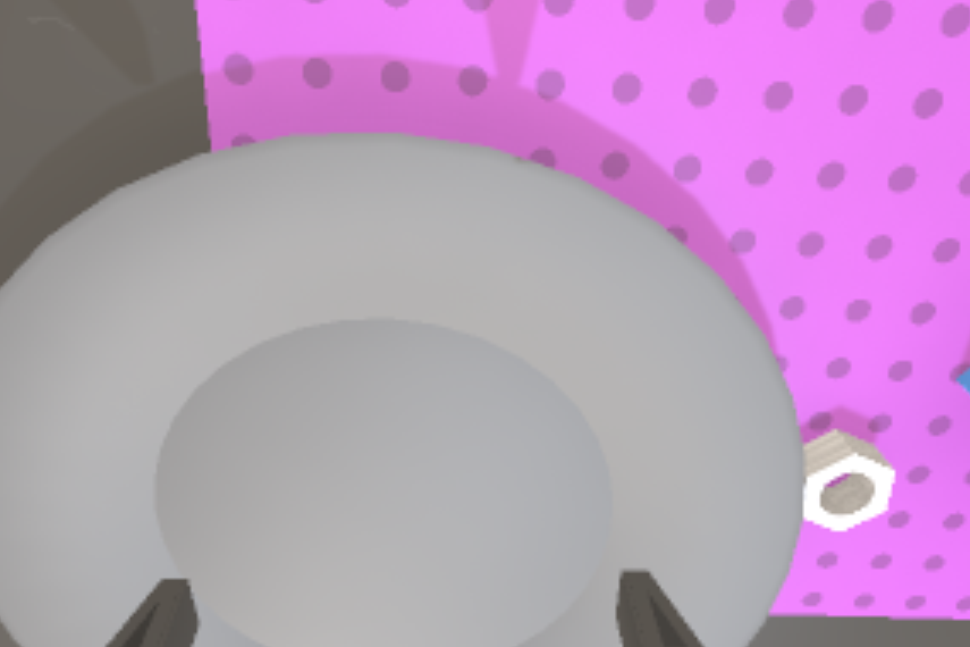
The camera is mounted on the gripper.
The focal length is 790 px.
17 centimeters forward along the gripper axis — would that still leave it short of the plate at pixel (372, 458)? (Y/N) N.
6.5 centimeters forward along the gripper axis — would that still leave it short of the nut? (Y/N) Y.
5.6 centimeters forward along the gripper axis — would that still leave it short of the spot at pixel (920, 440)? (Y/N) Y.
